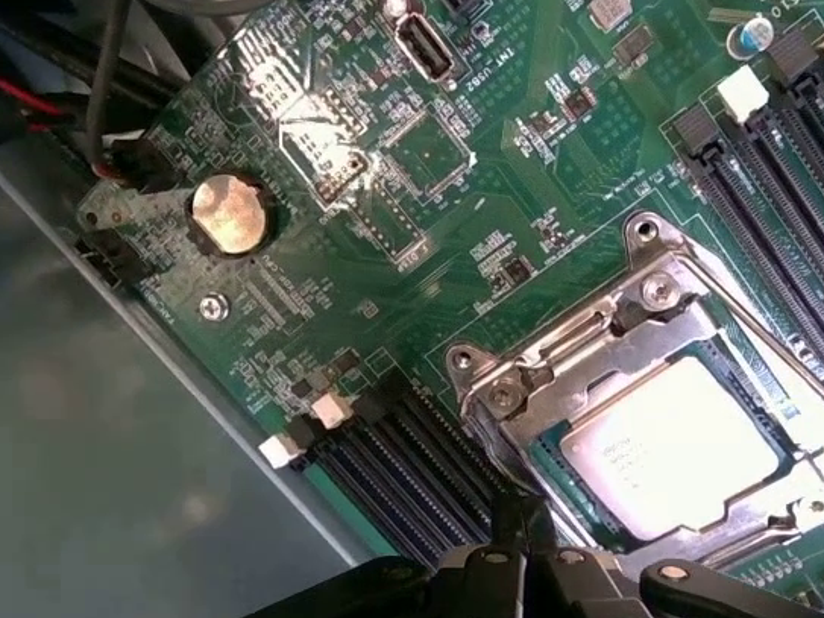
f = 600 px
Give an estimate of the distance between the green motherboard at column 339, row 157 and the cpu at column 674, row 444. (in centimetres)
It's about 11.0 cm.
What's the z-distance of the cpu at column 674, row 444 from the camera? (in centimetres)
About 14.9 cm from the camera.
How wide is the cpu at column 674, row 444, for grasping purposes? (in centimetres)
4.3 cm
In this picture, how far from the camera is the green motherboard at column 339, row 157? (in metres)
The depth is 0.147 m.
